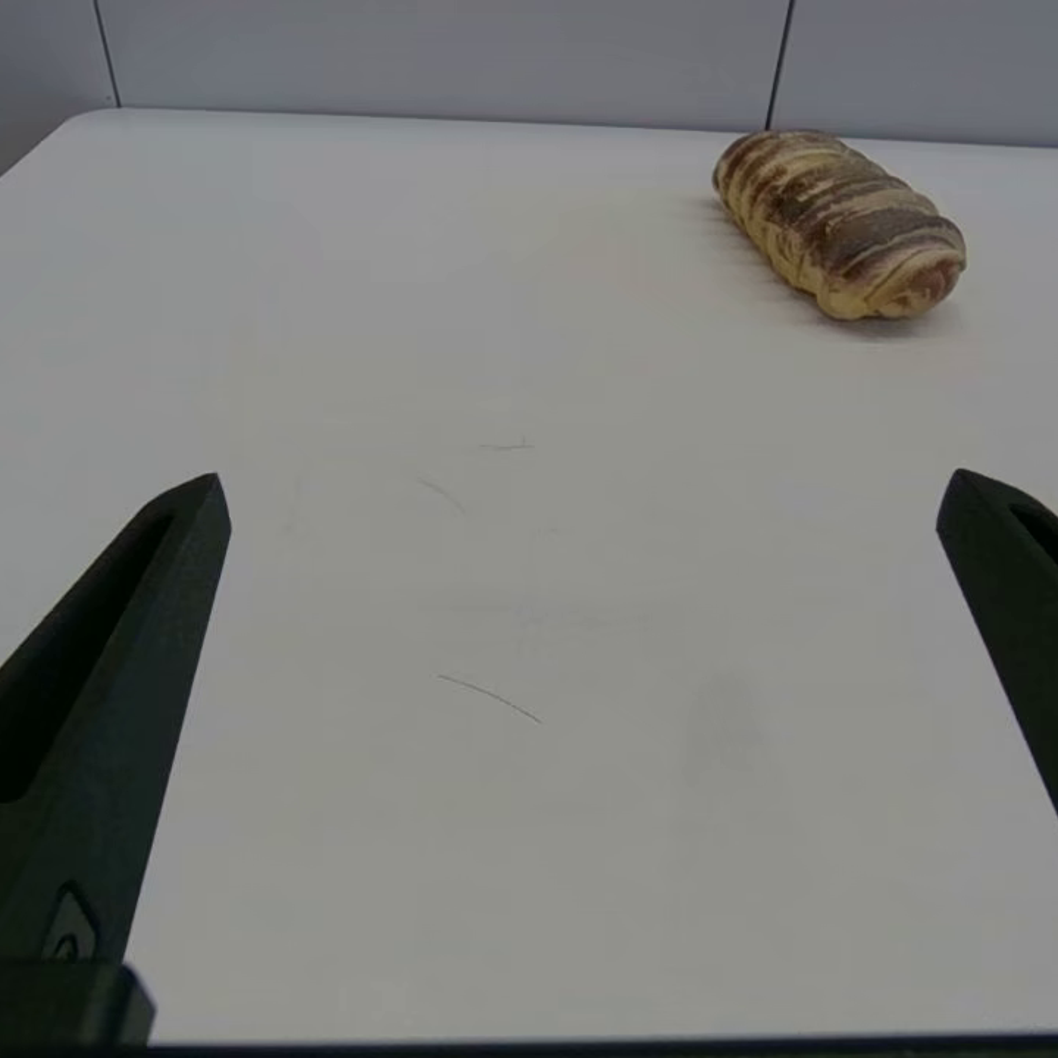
Any idea how wide the long bread at (839,225) is?

Approx. 6.6 centimetres.

camera to the long bread at (839,225) distance pls

Approx. 40.0 centimetres.

